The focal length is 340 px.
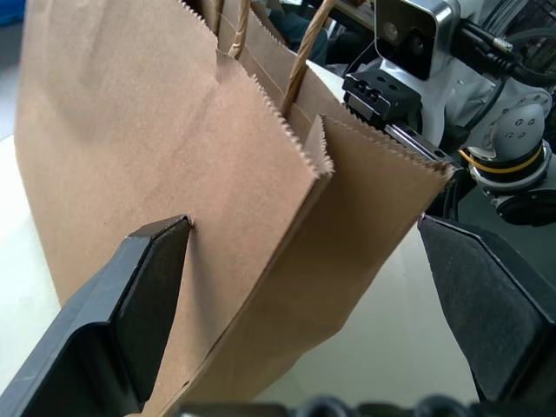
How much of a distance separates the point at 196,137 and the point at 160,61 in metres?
0.035

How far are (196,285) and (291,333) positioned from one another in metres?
0.033

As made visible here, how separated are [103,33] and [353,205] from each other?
0.129 meters

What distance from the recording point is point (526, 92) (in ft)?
0.780

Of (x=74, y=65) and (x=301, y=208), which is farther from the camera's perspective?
(x=74, y=65)

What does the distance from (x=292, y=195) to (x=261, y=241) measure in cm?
1.4

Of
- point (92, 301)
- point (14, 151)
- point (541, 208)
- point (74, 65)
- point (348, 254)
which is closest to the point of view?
point (92, 301)

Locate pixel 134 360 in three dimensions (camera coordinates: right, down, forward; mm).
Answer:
(-27, 29, 65)

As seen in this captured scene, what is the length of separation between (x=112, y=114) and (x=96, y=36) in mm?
38

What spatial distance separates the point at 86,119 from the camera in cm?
14.8

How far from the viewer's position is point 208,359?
9.0 cm

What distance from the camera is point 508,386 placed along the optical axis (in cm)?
6.5

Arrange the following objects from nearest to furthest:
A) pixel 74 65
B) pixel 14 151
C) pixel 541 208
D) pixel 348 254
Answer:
1. pixel 348 254
2. pixel 74 65
3. pixel 14 151
4. pixel 541 208

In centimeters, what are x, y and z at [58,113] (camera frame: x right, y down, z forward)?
(-10.8, -4.7, 16.8)

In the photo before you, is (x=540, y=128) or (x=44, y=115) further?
(x=540, y=128)

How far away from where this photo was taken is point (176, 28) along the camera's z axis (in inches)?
4.45

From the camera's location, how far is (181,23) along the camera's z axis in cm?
11.1

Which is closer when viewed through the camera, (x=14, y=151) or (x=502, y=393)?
(x=502, y=393)

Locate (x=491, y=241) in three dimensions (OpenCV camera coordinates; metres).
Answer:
(0.048, 0.007, 0.076)

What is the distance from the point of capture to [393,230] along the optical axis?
0.087m

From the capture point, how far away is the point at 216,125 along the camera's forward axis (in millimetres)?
101

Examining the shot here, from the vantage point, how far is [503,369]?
0.066 metres

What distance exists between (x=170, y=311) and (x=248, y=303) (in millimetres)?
19
